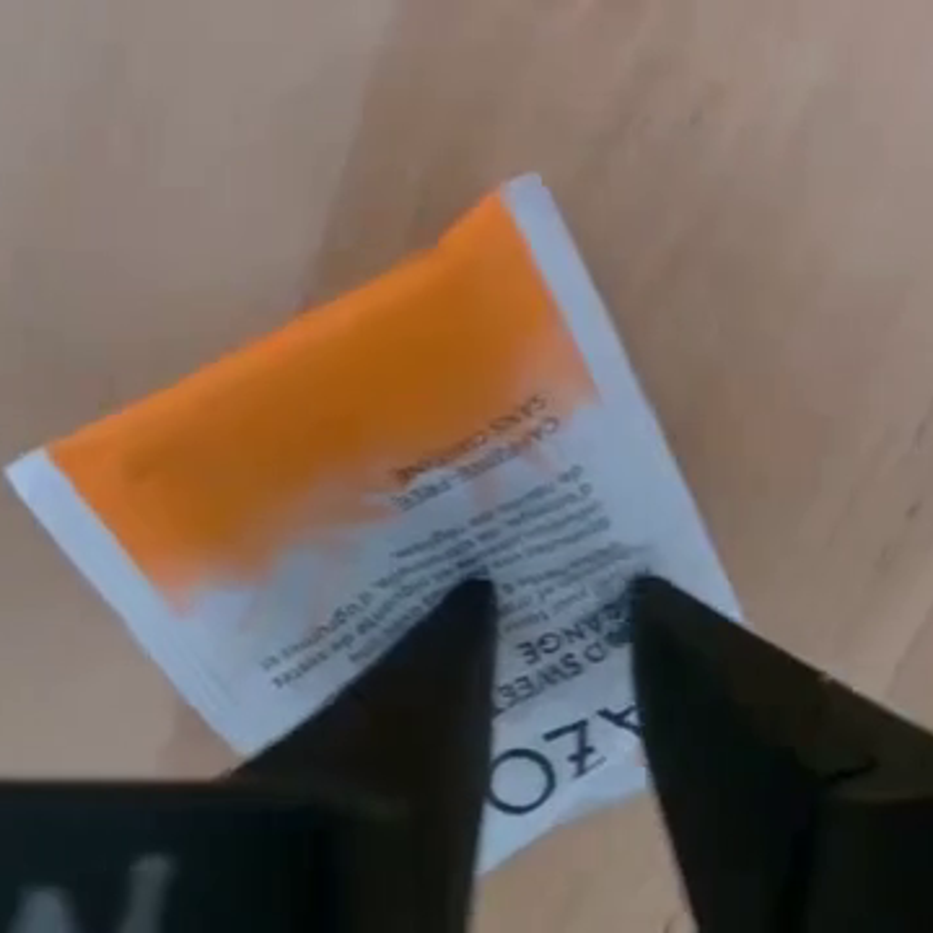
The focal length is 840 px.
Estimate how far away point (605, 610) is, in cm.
8.9
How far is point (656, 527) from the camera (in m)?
0.085
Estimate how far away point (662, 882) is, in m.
0.101
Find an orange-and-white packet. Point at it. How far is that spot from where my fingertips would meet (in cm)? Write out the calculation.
Where the fingertips would meet: pixel (564, 620), depth ≈ 11.0 cm
Orange-and-white packet: pixel (413, 449), depth ≈ 8.1 cm
Ahead = object depth − fingertip depth = 8.1 − 11.0 = -2.9 cm
Right of the fingertips ≈ -1.7 cm
Down from the fingertips ≈ -2.1 cm
Distance = √(ahead² + right² + down²) = √((-2.9)² + (-1.7)² + (-2.1)²) = 4.0 cm
